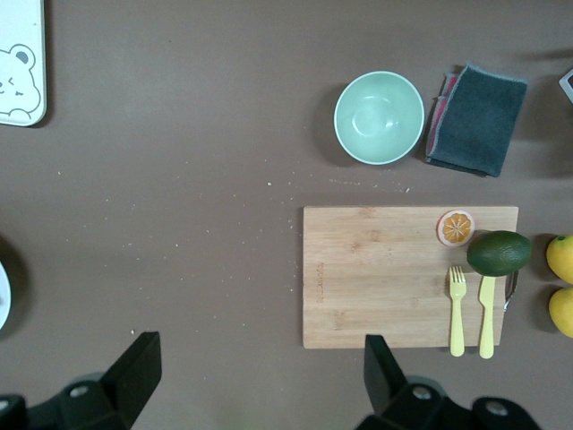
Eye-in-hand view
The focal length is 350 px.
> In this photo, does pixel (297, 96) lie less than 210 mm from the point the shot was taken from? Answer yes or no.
no
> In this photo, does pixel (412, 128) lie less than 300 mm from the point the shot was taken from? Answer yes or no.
no
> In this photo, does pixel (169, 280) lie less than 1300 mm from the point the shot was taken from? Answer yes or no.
yes
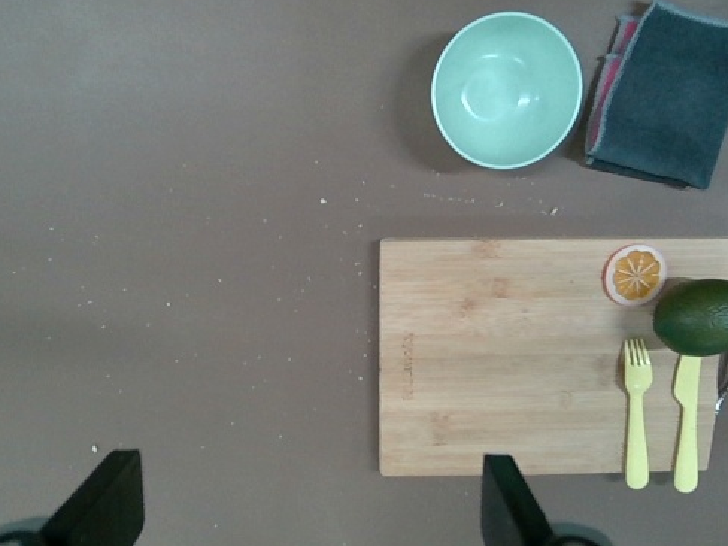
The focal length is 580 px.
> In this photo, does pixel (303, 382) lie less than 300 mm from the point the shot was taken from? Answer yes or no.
no
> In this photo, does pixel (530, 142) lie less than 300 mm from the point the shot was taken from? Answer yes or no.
no
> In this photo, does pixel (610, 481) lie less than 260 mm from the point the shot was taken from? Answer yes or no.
no
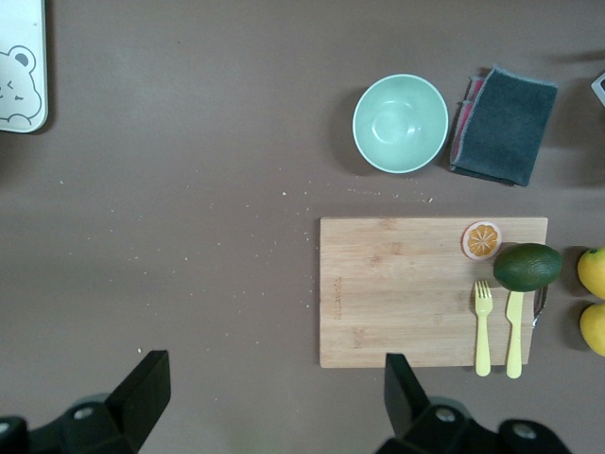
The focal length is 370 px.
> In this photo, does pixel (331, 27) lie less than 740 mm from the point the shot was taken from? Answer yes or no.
yes
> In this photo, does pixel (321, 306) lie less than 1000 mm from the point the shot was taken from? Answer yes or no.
yes
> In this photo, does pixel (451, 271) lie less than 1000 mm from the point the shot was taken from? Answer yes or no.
yes
